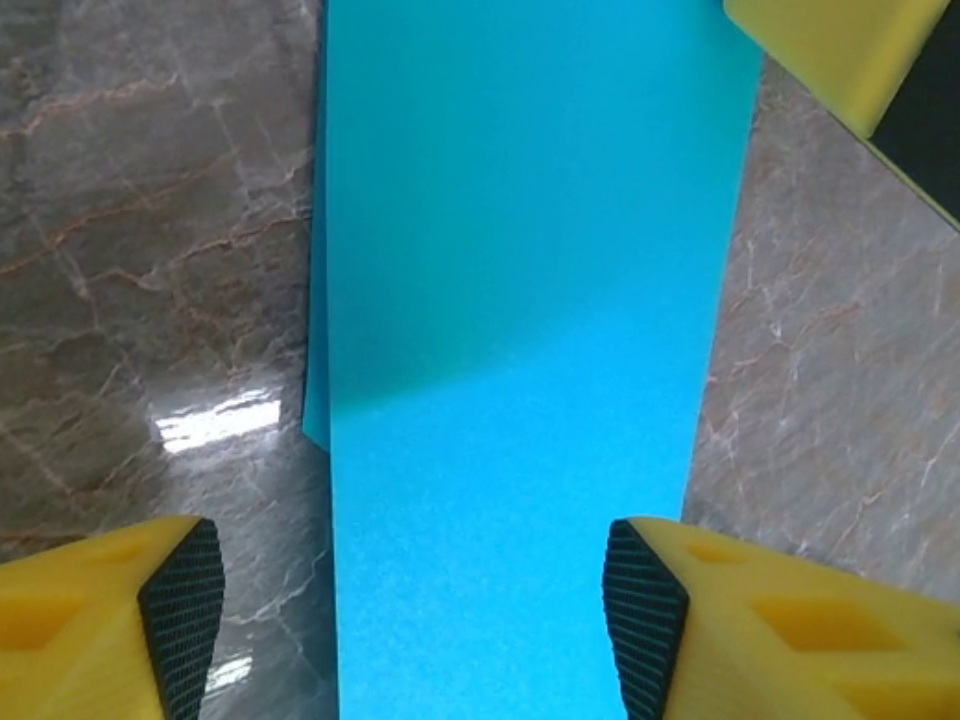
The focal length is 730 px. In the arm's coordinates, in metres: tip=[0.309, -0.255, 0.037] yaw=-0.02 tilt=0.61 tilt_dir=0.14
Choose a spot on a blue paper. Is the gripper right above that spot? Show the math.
Blue paper: pixel (541, 74)
Where the gripper would land: (325, 461)
Offset right in the picture ≈ 0.041 m
Offset up in the picture ≈ 0.055 m
Picture right, in the arm's axes = (cos(yaw), sin(yaw)) = (cos(-0.02), sin(-0.02)) = (1.000, -0.020)
Picture up, in the arm's axes = (-sin(yaw), cos(yaw)) = (0.020, 1.000)
Move = offset right × picture right + offset up × picture up = 0.041 × (1.000, -0.020) + 0.055 × (0.020, 1.000) = (0.042, 0.054) m
Target = tip + move = (0.309, -0.255) + (0.042, 0.054) = (0.351, -0.201) m
Distance to move = √(0.042² + 0.054²) = 0.068 m
Lined up (within 0.02 m)? 0.068 ≥ 0.02, so no
